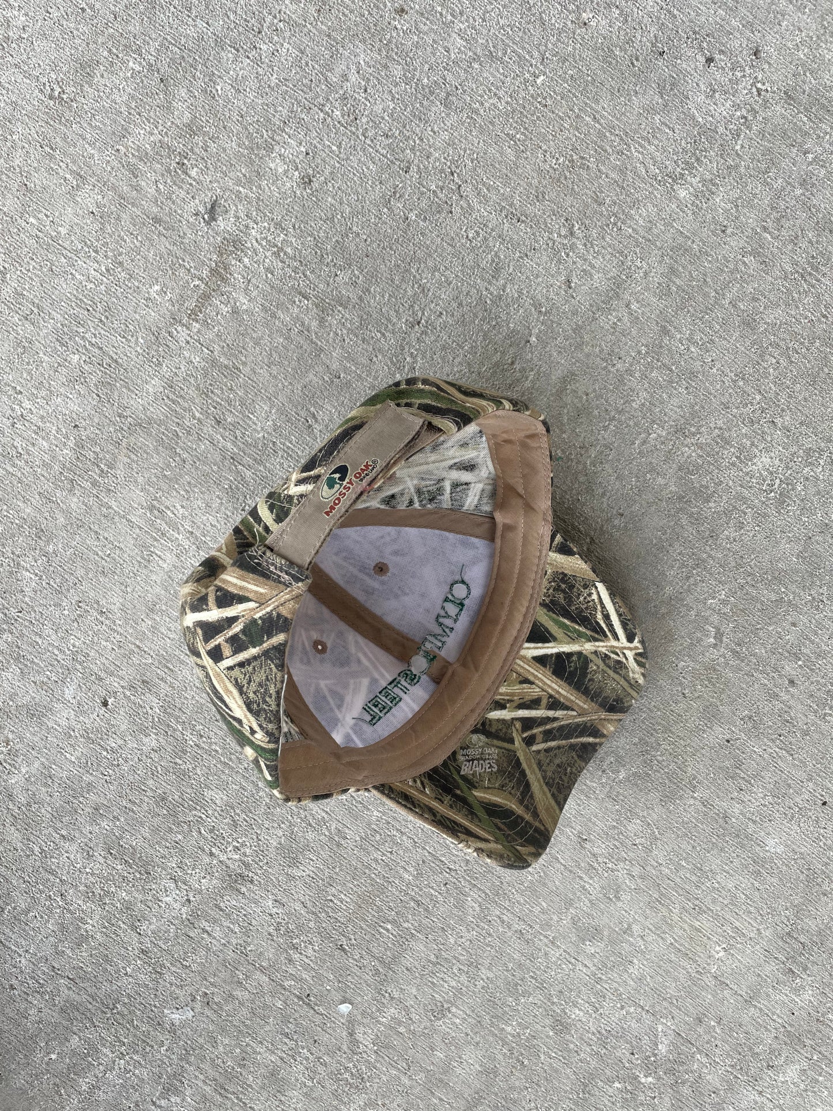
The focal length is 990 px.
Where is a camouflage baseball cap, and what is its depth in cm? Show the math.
Pixel: (417, 624)
Edge pixels: (327, 441), (536, 858)
Size in pixels = sqrt((536 - 327)^2 + (858 - 441)^2) = 466 px
Physical size ≈ 20.5 cm
Depth = focal length * physical size / size in pixels = 990 * 20.5 / 466 = 43.6 cm
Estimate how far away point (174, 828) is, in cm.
51.0
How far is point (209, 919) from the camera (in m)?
0.510
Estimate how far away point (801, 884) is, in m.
0.486
